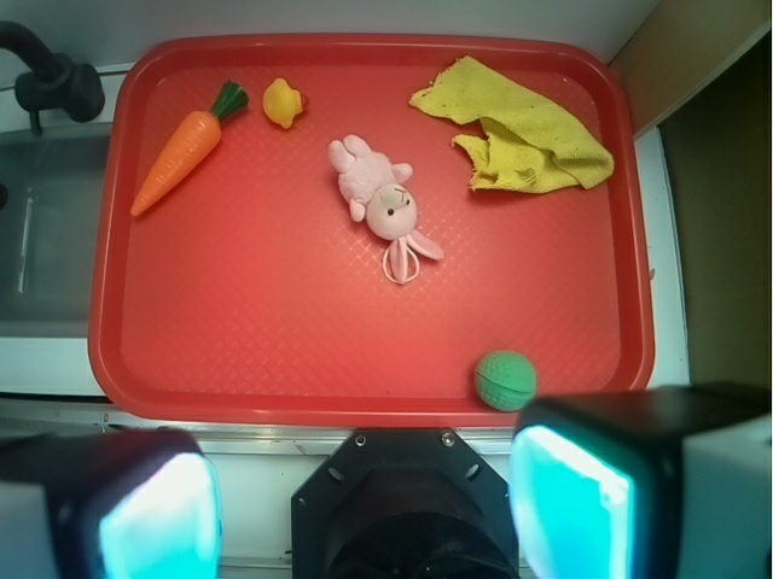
width (the red tray) (centimetres) = 41.4
distance from camera to the carrot (centimetres) = 29.2
